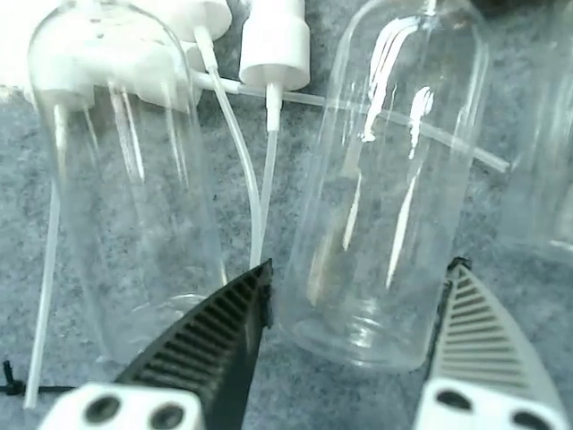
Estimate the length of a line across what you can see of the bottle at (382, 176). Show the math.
Real size: about 5.0 cm
Endpoints: (313, 159), (463, 196)
Size in pixels = sqrt((463 - 313)^2 + (196 - 159)^2) = 154 px
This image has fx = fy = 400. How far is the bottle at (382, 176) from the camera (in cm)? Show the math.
Distance from the camera = focal length * real size / size in pixels = 400 * 5.0 / 154 = 13.0 cm
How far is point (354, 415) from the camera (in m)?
0.134
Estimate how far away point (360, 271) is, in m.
0.131
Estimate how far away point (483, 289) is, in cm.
10.5
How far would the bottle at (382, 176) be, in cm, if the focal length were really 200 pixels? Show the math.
Distance from the camera = focal length * real size / size in pixels = 200 * 5.0 / 154 = 6.5 cm
